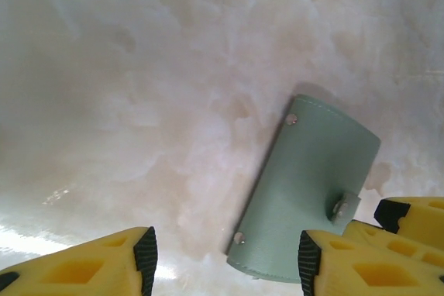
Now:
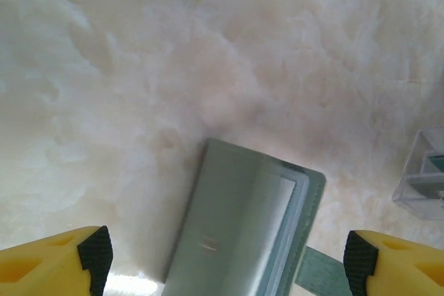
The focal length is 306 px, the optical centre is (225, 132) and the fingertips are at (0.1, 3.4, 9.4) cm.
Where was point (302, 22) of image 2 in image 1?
out of view
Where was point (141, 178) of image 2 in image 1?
[213, 150]
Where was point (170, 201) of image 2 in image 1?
[241, 177]
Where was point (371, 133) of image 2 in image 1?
[439, 117]
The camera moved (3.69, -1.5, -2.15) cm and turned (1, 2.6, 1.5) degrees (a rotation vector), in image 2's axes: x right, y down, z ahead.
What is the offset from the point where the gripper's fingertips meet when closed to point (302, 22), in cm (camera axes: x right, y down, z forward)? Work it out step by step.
In image 1: out of view, so can't triangulate
Depth ≈ 23.4 cm
Right of the camera = (x - centre x) × depth / focal length = (302 - 225) × 23.4 / 306 = 5.9 cm
Down from the camera = (y - centre y) × depth / focal length = (22 - 132) × 23.4 / 306 = -8.4 cm
Offset = (right, down, depth) - fingertips = (5.9, -8.4, 23.4) - (0.1, 3.4, 9.4) = (5.8, -11.8, 14.0) cm
Between the fingers? no
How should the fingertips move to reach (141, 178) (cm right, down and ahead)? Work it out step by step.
In image 1: (213, 150)
Lens distortion: small
With the camera's turn undone = (213, 150) rotated by (-1, -2.6, -1.5) degrees = (200, 156)
Parallax in x = 200 - 141 = 59 px
Pixels from centre = 200 - 225 = -25 px
Depth = (focal length × move right - pixels from centre × move ahead) / parallax = (306 × 3.69 - (-25) × (-2.15)) / 59 = (1129.14 - 53.75) / 59 = 1075.39 / 59 = 18.2 cm
Right of the camera = (x - centre x) × depth / focal length = (141 - 225) × 18.2 / 306 = -5.0 cm
Down from the camera = (y - centre y) × depth / focal length = (178 - 132) × 18.2 / 306 = 2.7 cm
Offset = (right, down, depth) - fingertips = (-5.0, 2.7, 18.2) - (0.1, 3.4, 9.4) = (-5.1, -0.7, 8.8) cm
Between the fingers? no
